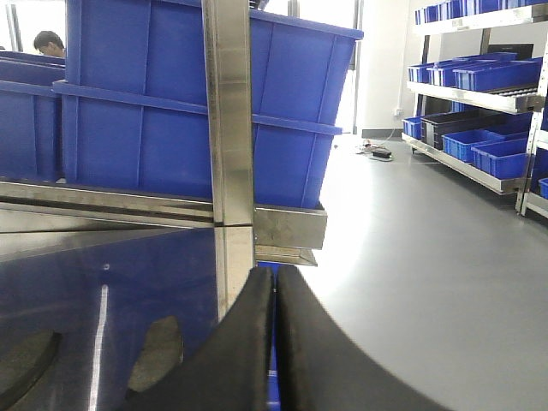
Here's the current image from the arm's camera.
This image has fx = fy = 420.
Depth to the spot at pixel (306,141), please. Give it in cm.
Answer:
72.9
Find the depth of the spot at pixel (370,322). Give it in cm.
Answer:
187.5
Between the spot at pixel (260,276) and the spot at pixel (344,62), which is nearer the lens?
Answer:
spot at pixel (260,276)
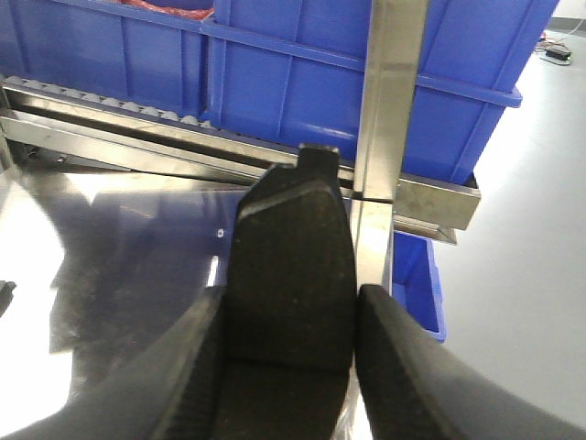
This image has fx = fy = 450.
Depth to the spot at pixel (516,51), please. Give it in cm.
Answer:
61.1
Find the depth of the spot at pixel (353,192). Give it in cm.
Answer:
67.1
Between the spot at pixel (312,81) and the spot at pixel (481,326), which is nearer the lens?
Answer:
spot at pixel (312,81)
